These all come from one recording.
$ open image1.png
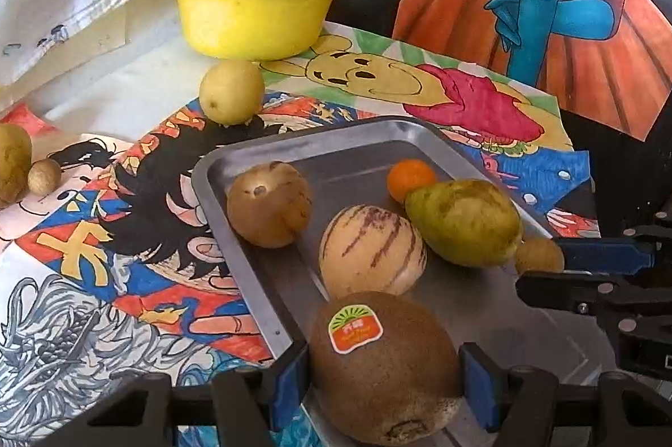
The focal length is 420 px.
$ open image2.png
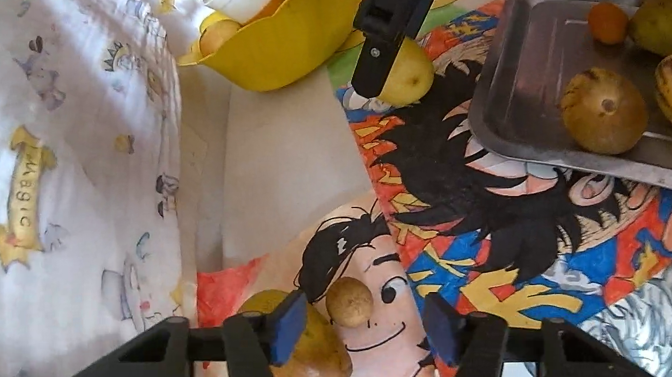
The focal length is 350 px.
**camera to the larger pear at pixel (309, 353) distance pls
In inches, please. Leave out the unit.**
6.1

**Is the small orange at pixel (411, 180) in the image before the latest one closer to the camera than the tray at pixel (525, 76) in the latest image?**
no

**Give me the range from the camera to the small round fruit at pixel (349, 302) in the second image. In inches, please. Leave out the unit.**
7.0

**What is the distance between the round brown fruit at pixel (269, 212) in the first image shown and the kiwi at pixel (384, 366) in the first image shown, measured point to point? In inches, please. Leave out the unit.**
4.6

